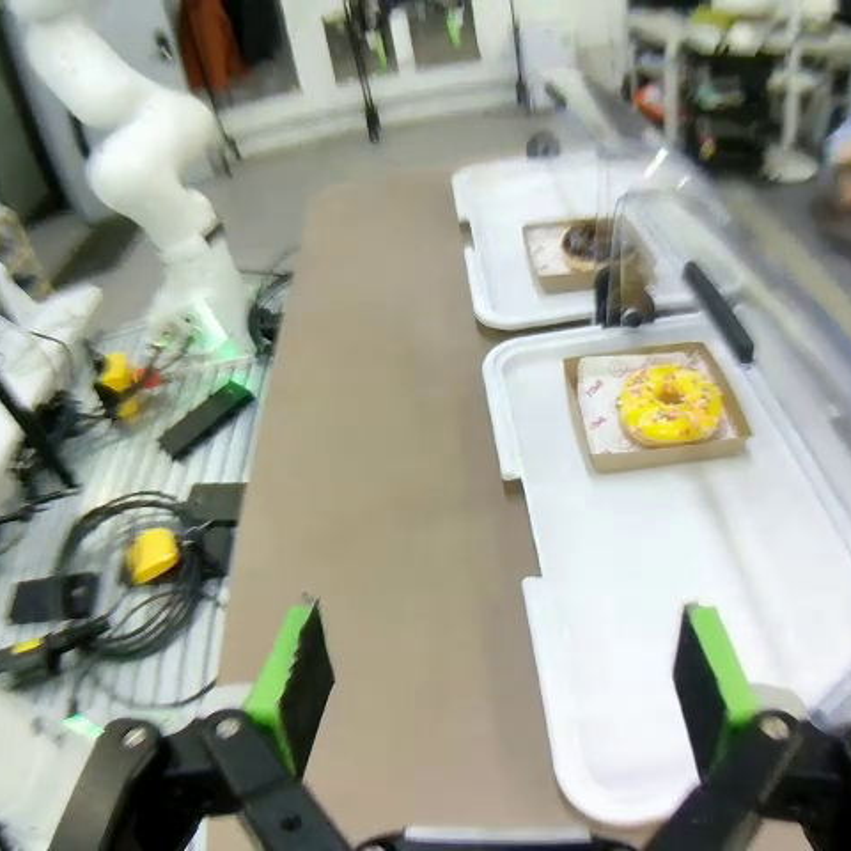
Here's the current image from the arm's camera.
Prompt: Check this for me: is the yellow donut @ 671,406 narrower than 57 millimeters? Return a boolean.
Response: False

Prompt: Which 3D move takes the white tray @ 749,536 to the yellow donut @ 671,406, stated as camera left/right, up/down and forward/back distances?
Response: Left by 45 millimeters, up by 103 millimeters, forward by 67 millimeters

